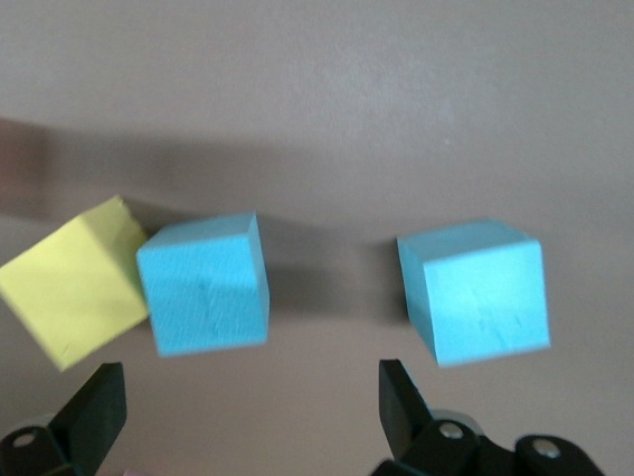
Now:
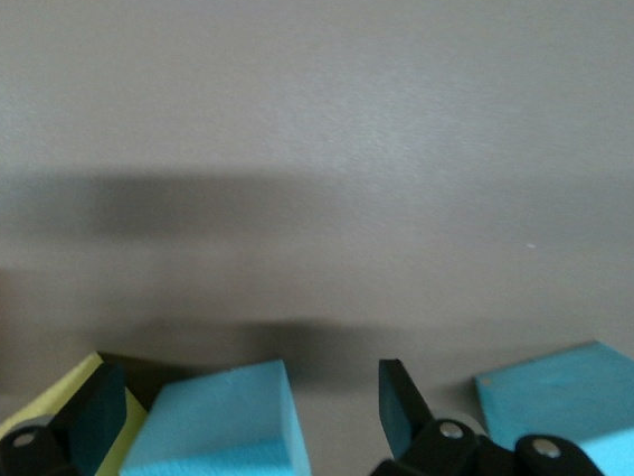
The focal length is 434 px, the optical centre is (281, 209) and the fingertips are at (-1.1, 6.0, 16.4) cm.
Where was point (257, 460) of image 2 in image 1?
[228, 255]
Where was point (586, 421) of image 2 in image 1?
[465, 245]
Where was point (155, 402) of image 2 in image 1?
[159, 230]
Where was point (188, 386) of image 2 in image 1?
[184, 223]
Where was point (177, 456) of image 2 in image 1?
[175, 243]
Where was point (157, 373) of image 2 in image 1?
[163, 213]
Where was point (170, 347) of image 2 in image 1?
[174, 196]
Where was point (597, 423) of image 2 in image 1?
[473, 245]
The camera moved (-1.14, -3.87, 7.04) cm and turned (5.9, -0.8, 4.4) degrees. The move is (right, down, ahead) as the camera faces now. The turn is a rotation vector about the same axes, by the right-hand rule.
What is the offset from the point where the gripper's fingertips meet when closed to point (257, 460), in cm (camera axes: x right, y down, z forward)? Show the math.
Same point in image 1: (228, 255)
Lens distortion: small
Without the rotation = (228, 255) rotated by (-5.9, 0.8, -4.4) degrees = (239, 304)
Parallax in y = 304 - 460 = -156 px
Pixels from centre = 304 - 209 = 95 px
Depth = (focal length · move down - pixels from centre · move ahead) / parallax = (434 · (-3.87) - 95 · 7.04) / (-156) = (-1679.58 - 668.8) / (-156) = -2348.38 / (-156) = 15.1 cm
Right of the camera = (x - centre x) · depth / focal length = (257 - 281) · 15.1 / 434 = -0.8 cm
Down from the camera = (y - centre y) · depth / focal length = (460 - 209) · 15.1 / 434 = 8.7 cm
Offset = (right, down, depth) - fingertips = (-0.8, 8.7, 15.1) - (-1.1, 6.0, 16.4) = (0.3, 2.7, -1.3) cm
If I closed now, would that point be between the fingertips? no
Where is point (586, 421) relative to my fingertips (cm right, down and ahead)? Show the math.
Same point in image 1: (465, 245)
Lens distortion: small
Without the rotation = (465, 245) rotated by (-5.9, 0.8, -4.4) degrees = (479, 276)
Parallax in y = 276 - 421 = -145 px
Pixels from centre = 276 - 209 = 67 px
Depth = (focal length · move down - pixels from centre · move ahead) / parallax = (434 · (-3.87) - 67 · 7.04) / (-145) = (-1679.58 - 471.68) / (-145) = -2151.26 / (-145) = 14.8 cm
Right of the camera = (x - centre x) · depth / focal length = (586 - 281) · 14.8 / 434 = 10.4 cm
Down from the camera = (y - centre y) · depth / focal length = (421 - 209) · 14.8 / 434 = 7.2 cm
Offset = (right, down, depth) - fingertips = (10.4, 7.2, 14.8) - (-1.1, 6.0, 16.4) = (11.5, 1.2, -1.6) cm
If I closed now, would that point be between the fingertips? no
